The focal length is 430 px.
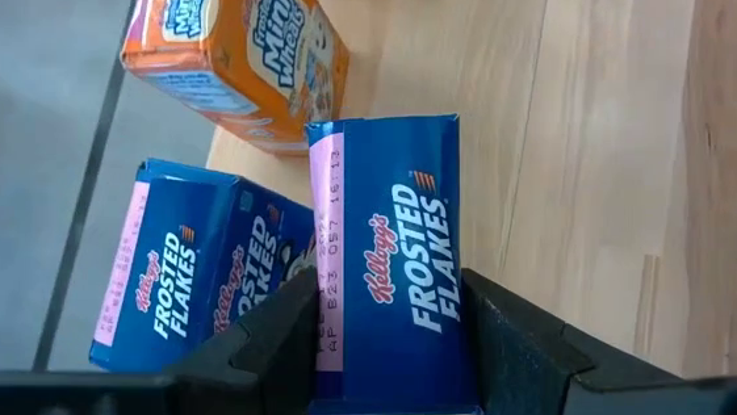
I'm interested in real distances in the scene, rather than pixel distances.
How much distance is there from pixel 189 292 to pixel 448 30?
0.208 meters

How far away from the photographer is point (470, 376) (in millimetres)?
89

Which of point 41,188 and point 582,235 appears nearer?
point 582,235

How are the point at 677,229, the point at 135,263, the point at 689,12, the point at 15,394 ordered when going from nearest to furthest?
the point at 15,394 < the point at 135,263 < the point at 677,229 < the point at 689,12

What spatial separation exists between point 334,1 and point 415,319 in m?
0.248

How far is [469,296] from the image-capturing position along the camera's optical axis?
0.092 meters

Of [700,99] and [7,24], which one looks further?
[7,24]

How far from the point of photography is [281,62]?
0.194 metres

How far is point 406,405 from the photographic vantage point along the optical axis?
85 millimetres

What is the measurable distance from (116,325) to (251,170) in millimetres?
151

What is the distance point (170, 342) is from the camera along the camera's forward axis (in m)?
0.128

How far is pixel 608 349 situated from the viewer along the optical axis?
6.6cm

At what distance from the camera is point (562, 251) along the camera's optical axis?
1.159 ft

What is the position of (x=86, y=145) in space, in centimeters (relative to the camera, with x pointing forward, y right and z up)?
(169.0, -115.5, 25.6)

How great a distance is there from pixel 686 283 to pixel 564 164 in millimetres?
126

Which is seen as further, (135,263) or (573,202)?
(573,202)

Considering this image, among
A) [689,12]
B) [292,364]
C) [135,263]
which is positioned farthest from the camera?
[689,12]

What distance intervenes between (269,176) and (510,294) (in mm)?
203

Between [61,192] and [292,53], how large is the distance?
1919 mm

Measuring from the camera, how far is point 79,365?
59.30 inches

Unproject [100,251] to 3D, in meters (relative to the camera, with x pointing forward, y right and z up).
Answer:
(1.571, -1.021, -0.167)

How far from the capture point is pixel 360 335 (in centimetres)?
9.0

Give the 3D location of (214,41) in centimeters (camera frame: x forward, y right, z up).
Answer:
(15.2, -5.6, 6.0)
